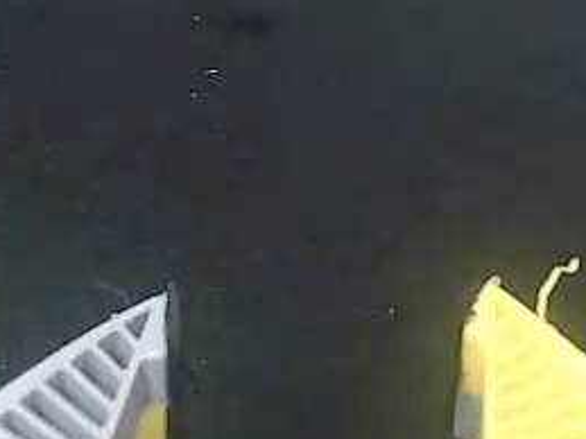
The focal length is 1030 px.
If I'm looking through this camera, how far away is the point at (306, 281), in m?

0.242 m

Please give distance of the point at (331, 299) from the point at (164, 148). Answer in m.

0.057 m

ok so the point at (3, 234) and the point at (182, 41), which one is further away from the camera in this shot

The point at (182, 41)

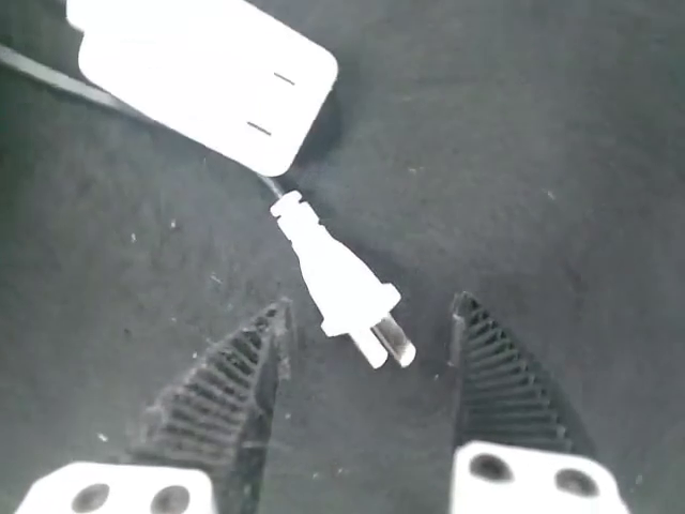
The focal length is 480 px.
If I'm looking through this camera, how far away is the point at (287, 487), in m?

0.155 m

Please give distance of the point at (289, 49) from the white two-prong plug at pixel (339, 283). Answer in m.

0.053 m

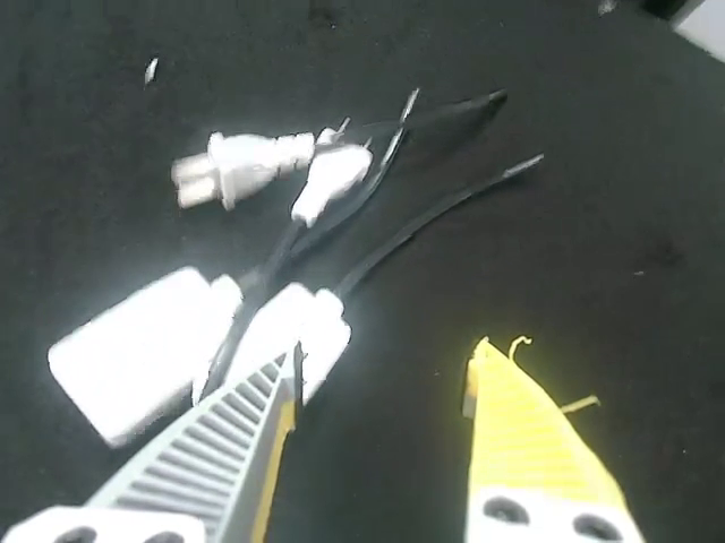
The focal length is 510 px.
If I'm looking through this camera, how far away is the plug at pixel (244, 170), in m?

0.200 m

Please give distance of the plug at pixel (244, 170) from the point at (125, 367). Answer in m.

0.085 m

